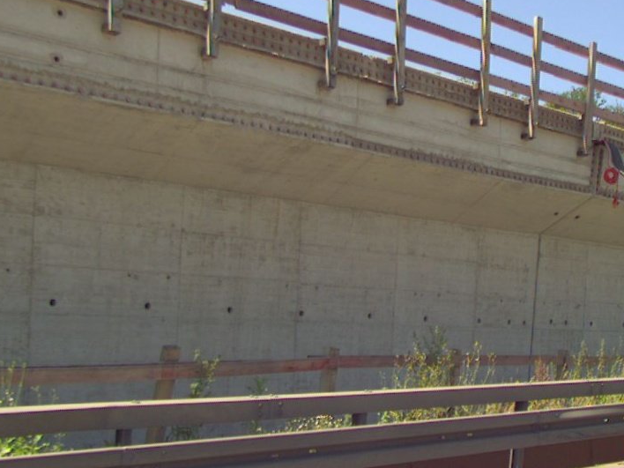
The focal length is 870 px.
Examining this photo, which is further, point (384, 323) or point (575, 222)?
point (575, 222)

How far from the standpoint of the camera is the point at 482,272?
543 inches

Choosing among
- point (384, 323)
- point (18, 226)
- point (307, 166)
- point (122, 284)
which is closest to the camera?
point (18, 226)

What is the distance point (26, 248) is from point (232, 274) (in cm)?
254

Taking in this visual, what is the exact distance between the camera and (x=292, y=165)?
10919 millimetres

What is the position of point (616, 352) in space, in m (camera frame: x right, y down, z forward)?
(4.69, 1.75, 13.09)

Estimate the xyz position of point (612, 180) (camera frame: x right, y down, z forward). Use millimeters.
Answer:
(4733, -821, 13610)

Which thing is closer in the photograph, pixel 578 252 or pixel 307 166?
pixel 307 166

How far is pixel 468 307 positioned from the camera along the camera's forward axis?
13.5 m

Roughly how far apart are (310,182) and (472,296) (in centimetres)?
377

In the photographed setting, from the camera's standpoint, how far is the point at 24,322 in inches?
371

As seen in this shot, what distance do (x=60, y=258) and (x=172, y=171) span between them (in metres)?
1.62

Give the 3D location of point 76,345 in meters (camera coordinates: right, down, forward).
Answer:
(-2.58, 1.19, 9.75)

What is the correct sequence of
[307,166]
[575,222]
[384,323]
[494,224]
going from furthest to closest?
1. [575,222]
2. [494,224]
3. [384,323]
4. [307,166]

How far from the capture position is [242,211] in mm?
11114

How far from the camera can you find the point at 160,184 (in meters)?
10.4

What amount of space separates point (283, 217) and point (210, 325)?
5.59 ft

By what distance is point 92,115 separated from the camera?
9.15 m

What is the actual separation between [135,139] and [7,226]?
1.58 m

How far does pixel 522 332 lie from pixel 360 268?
367 centimetres

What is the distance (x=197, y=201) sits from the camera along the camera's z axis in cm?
1071

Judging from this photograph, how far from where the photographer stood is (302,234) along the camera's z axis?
1165 cm

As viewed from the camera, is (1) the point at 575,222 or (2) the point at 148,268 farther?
(1) the point at 575,222
